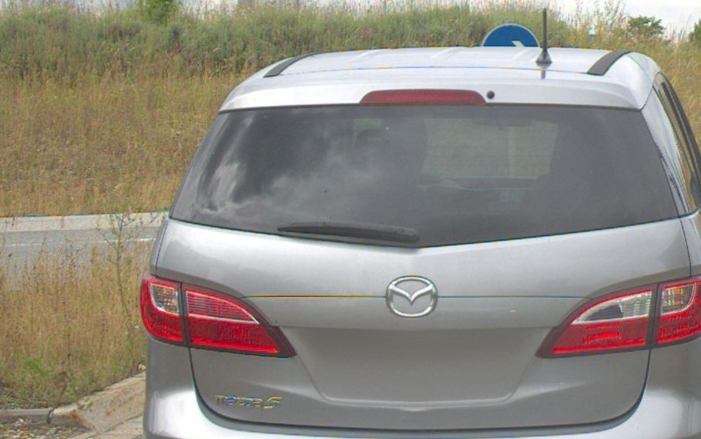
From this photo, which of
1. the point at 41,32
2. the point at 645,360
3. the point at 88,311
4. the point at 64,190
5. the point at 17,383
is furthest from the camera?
the point at 41,32

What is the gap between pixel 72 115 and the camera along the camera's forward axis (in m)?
27.6

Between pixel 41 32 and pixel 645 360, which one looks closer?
pixel 645 360

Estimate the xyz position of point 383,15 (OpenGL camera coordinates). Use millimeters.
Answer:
(390, 2451, -31824)

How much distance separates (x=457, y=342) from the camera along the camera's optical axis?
23.4 feet

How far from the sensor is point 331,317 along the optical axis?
719cm

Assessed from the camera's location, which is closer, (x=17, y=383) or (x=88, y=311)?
(x=17, y=383)

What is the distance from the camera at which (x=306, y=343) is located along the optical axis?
7192 mm

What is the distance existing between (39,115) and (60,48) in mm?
2405

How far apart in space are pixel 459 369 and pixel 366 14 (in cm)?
2426

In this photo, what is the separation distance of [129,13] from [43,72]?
155 cm

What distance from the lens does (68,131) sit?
27.0 m

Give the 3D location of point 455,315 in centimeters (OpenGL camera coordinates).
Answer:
(29, -27, -738)

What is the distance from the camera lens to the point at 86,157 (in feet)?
86.0

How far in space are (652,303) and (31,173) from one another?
19.0 m

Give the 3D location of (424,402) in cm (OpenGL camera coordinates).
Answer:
(20, -49, -716)

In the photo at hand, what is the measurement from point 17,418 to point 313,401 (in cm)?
416

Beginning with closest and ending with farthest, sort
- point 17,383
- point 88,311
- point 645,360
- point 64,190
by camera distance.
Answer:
point 645,360
point 17,383
point 88,311
point 64,190

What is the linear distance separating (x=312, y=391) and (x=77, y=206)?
16732mm

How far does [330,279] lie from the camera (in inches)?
282

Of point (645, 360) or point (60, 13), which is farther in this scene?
point (60, 13)

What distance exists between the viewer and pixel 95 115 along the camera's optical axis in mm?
27542

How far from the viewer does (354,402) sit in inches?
289
